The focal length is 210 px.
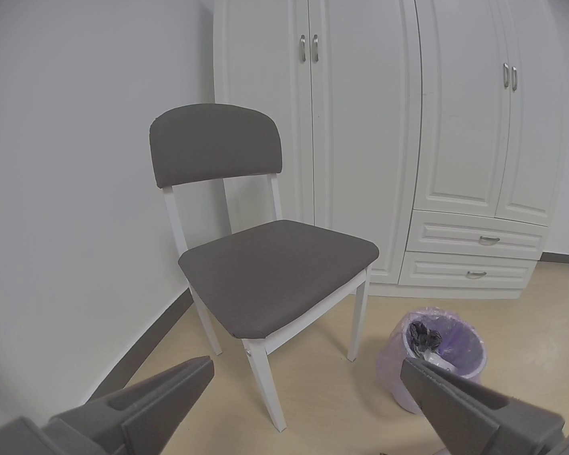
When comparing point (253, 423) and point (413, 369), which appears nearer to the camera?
point (413, 369)

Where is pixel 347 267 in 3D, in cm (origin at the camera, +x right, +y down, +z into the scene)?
(12.1, 7.5, 38.1)

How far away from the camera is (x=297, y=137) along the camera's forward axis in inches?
30.41

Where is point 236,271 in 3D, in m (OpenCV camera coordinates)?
(-0.095, 0.083, 0.394)

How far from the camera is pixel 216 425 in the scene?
41.4 cm

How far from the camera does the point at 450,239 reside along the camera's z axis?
2.359 ft

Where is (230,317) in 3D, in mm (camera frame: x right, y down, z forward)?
(-76, 122, 265)

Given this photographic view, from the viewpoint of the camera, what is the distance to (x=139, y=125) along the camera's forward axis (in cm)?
67.6

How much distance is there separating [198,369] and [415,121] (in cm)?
87.9

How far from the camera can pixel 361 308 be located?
51.7 cm

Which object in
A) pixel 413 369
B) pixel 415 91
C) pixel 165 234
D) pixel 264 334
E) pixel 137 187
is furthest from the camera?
pixel 165 234

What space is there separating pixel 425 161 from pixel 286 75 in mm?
608

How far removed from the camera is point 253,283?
0.347 metres

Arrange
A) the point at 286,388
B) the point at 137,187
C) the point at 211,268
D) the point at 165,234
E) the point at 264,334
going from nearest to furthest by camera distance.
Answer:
the point at 264,334, the point at 211,268, the point at 286,388, the point at 137,187, the point at 165,234

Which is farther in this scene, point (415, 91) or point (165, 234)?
point (165, 234)

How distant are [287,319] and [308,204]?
624 mm

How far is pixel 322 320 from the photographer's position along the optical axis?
813 mm

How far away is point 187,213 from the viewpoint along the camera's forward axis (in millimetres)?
972

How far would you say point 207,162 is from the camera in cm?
52.1

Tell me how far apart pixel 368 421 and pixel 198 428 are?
1.612 ft

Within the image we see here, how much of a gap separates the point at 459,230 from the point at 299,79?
872 millimetres

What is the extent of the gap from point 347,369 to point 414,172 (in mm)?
757

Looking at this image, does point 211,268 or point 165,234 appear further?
point 165,234
